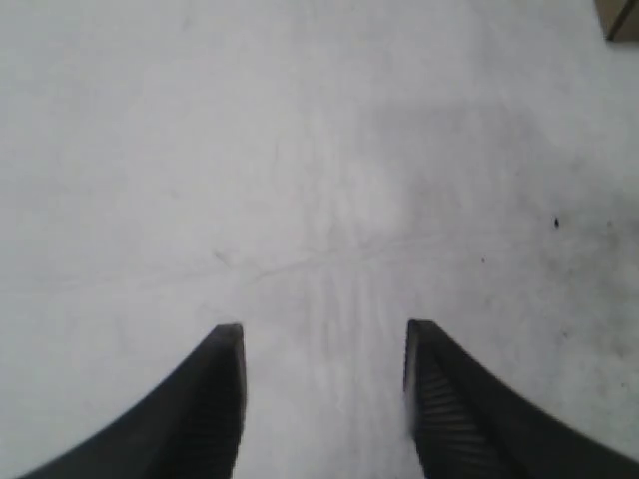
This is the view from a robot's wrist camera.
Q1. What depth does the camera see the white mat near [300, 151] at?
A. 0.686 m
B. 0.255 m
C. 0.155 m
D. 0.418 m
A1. B

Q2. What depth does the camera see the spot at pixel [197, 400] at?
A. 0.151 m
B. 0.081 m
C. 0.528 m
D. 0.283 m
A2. B

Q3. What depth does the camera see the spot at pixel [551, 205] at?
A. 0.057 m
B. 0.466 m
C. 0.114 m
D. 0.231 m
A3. D

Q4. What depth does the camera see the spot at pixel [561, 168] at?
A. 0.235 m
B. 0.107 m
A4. A

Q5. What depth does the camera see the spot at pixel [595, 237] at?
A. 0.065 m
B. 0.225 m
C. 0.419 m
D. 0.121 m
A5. B

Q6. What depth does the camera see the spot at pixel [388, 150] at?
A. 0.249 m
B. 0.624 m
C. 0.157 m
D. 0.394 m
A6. A

